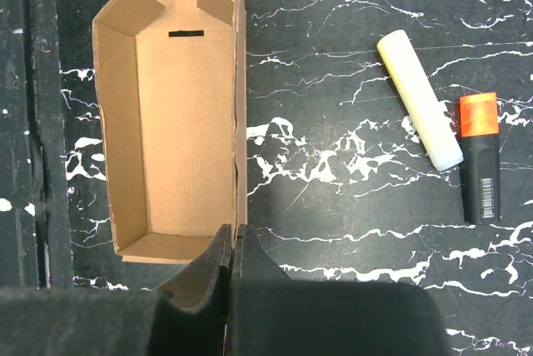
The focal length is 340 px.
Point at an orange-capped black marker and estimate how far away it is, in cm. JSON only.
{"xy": [480, 131], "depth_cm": 26.6}
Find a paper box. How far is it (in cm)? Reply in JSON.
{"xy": [167, 42], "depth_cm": 28.2}
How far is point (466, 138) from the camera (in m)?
0.272
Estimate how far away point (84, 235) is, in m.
0.323
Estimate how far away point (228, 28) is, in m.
0.276
